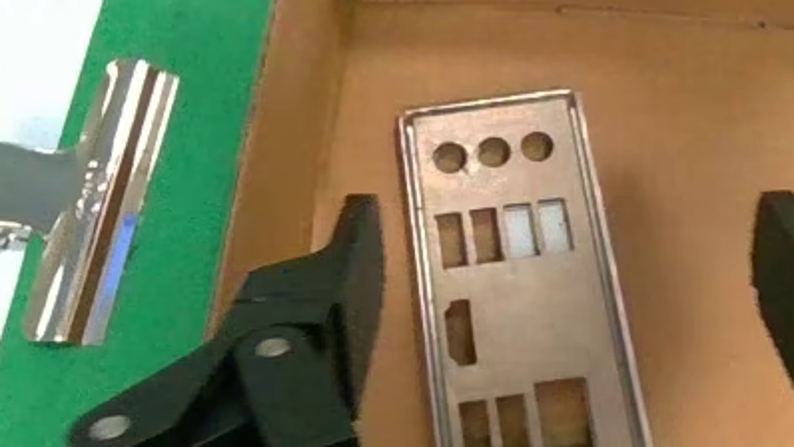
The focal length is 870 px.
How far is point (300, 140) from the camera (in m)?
0.20
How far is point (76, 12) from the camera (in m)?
0.36
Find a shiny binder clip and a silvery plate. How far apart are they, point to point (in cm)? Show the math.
Shiny binder clip: at (32, 200), depth ≈ 20.9 cm
Silvery plate: at (521, 336), depth ≈ 20.5 cm
Difference in the image plane ≈ 12.2 cm
Depth difference = 20.9 − 20.5 = 0.4 cm
Distance = √(difference in the image plane² + depth difference²) = √(12.2² + 0.4²) = 12.2 cm
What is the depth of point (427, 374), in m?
0.20
